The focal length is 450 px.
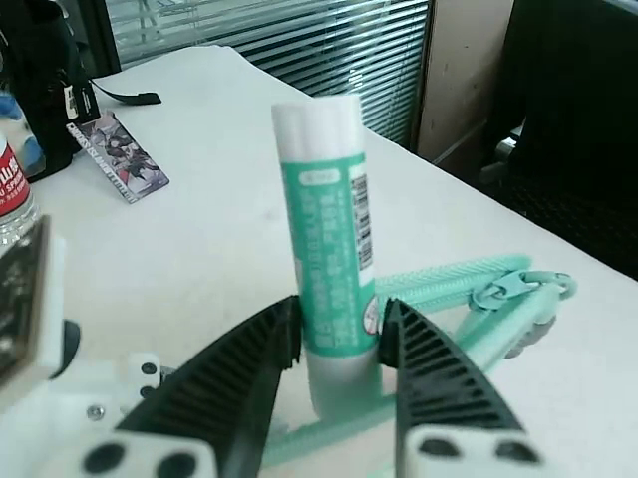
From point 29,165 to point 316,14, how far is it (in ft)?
2.219

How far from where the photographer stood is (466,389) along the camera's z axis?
0.314ft

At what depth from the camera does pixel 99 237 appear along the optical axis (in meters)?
0.387

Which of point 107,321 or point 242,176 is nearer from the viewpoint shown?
point 107,321

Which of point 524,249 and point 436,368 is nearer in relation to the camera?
point 436,368

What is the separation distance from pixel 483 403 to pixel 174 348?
27.9 centimetres

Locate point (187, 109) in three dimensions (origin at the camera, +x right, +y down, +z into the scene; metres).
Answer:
(-0.164, -0.153, 0.527)

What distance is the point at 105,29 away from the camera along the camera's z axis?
613 mm

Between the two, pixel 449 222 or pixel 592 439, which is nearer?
pixel 592 439

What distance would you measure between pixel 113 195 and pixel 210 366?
1.223 feet

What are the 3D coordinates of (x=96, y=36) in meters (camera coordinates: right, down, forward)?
(-0.314, -0.275, 0.609)

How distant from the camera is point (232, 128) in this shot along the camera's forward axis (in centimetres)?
51.1

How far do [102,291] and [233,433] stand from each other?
1.027ft

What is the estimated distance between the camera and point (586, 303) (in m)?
0.390

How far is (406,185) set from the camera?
1.549 ft

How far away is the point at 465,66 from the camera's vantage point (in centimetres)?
119.0

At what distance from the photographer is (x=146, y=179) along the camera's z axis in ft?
1.423
